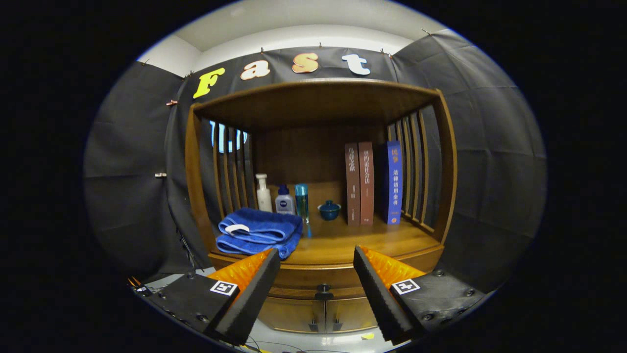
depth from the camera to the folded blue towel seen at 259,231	31.6 centimeters.
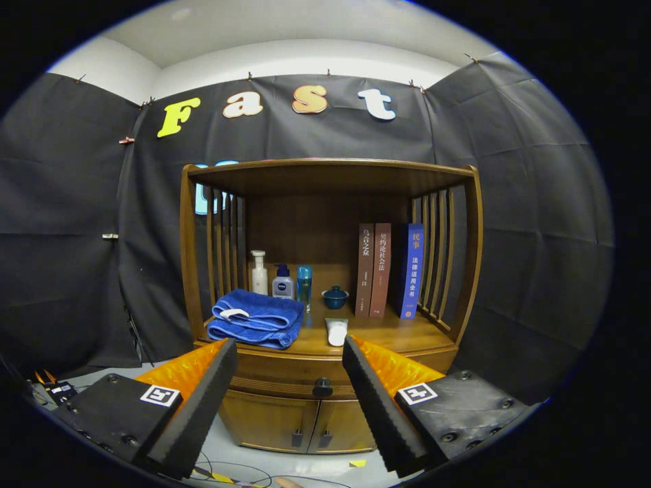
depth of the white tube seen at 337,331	40.3 centimeters.
